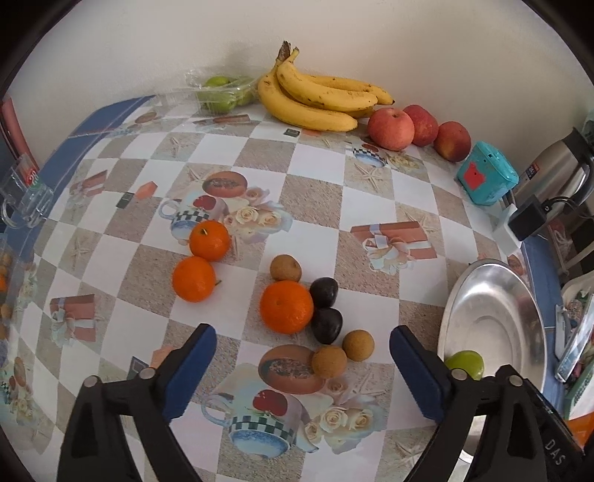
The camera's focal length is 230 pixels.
How much more remote from the camera is point column 272, row 87 than point column 403, row 286? Round it. Write numbers in words.
Seven centimetres.
distance camera point column 321, row 279
Round it. Write numbers in words.
Eighteen centimetres.
Point column 280, row 124 farther than point column 315, row 414 by? Round it. Write numbers in words.
Fifteen centimetres.
How far is point column 225, row 418 from me, looking through this camera? Round it. Write numbers in words.
Fourteen centimetres.
At what distance from the camera does point column 166, row 96 appear? Round it. Write numbers in words.
Twenty-seven centimetres.
Estimate, in the real 3D scene, the distance from point column 280, row 124 to point column 321, row 279. Round it. Write numbers in words.
Twenty-six centimetres.
